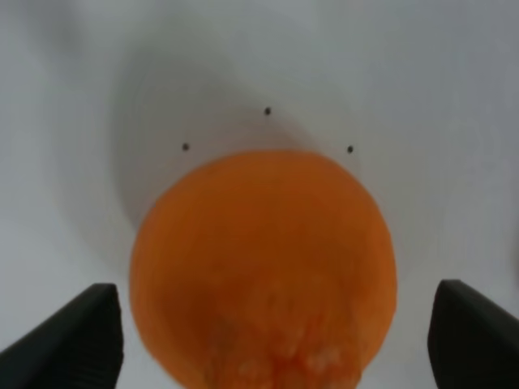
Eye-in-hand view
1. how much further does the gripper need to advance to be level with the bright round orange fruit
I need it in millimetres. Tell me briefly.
12 mm along the approach axis.
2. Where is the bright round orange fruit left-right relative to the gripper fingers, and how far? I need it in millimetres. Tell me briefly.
3 mm to the left, approximately.
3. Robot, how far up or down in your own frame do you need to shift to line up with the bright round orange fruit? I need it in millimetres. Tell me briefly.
That's 5 mm up, gripper frame.
